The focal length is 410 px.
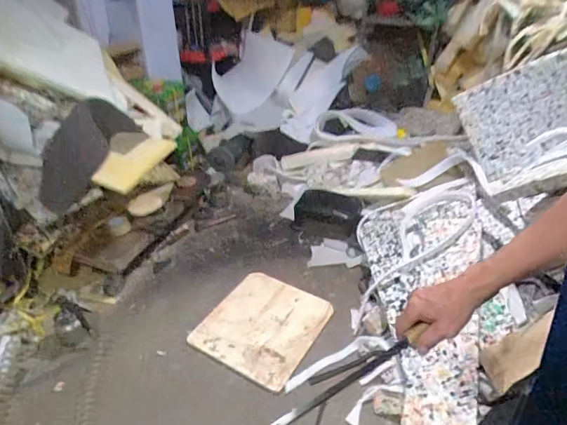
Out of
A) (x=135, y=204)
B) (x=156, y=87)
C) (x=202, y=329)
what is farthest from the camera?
(x=156, y=87)

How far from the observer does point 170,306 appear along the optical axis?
74.40 inches

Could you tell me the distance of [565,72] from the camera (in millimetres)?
1765

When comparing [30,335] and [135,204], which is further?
[135,204]

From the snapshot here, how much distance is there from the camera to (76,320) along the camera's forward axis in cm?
156.4

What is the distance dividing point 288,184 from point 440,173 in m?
0.90

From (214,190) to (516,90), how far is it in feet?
5.52

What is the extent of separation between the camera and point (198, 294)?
6.525ft

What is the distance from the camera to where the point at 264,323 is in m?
1.67

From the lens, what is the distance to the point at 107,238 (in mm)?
1818

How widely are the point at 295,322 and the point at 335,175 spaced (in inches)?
47.77

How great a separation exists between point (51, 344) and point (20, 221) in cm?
47.9

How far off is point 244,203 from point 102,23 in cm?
117.2

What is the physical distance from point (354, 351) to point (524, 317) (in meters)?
0.59

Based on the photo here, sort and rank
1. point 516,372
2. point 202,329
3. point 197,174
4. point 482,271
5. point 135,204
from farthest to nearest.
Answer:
point 197,174
point 135,204
point 202,329
point 516,372
point 482,271

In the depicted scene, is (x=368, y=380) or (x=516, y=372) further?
(x=368, y=380)

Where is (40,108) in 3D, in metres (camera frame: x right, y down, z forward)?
(-0.858, -0.368, 1.461)

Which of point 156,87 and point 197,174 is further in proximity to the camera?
point 197,174

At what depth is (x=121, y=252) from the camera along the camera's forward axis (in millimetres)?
1878

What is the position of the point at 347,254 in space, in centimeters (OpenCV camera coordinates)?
(31.8, 20.7, 205.1)

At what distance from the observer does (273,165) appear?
264.4 cm

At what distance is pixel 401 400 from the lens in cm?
136.2

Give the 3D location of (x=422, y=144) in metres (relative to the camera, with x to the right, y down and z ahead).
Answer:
(0.890, -0.437, 2.646)
